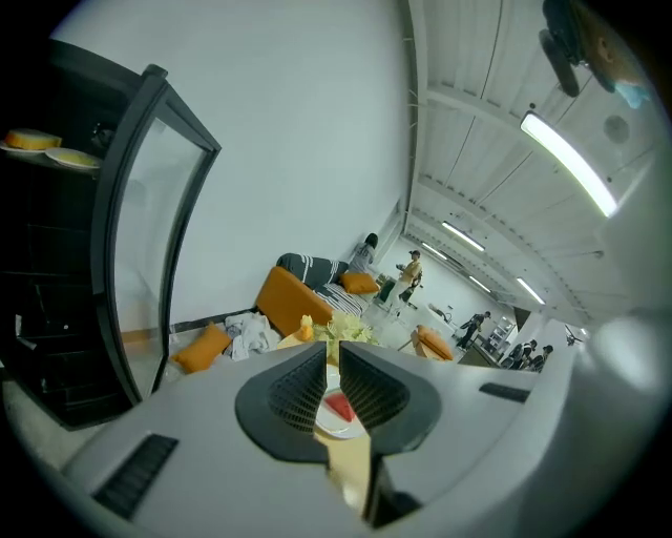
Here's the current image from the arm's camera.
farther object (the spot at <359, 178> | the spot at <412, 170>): the spot at <412, 170>
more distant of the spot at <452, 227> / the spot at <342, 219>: the spot at <452, 227>
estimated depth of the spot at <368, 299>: 221 cm
